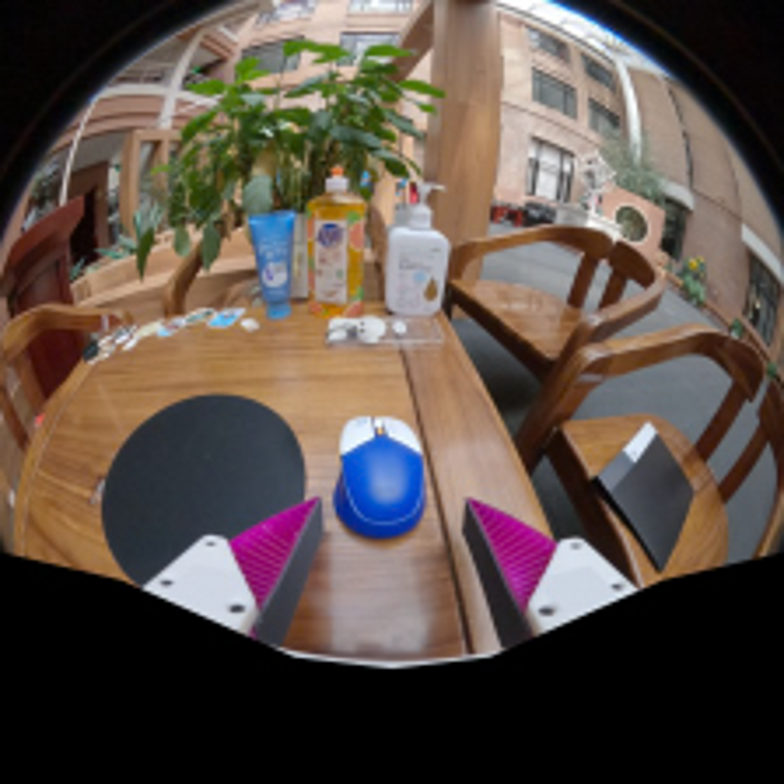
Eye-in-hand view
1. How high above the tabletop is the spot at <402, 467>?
Measured up from the tabletop, the spot at <402, 467> is at 1.4 in.
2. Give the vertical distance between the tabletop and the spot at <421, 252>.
Relative to the tabletop, the height of the spot at <421, 252> is 4.0 in.
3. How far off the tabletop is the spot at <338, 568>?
Measured up from the tabletop, the spot at <338, 568> is at 0.0 in.
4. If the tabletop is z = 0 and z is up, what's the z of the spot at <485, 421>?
The spot at <485, 421> is 0.0 in above the tabletop.
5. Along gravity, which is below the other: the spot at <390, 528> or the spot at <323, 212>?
The one that's lower is the spot at <390, 528>.
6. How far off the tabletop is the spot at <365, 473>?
Relative to the tabletop, the height of the spot at <365, 473> is 1.4 in.
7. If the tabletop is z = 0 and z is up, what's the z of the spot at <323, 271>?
The spot at <323, 271> is 2.8 in above the tabletop.
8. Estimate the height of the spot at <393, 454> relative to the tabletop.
Relative to the tabletop, the height of the spot at <393, 454> is 1.5 in.
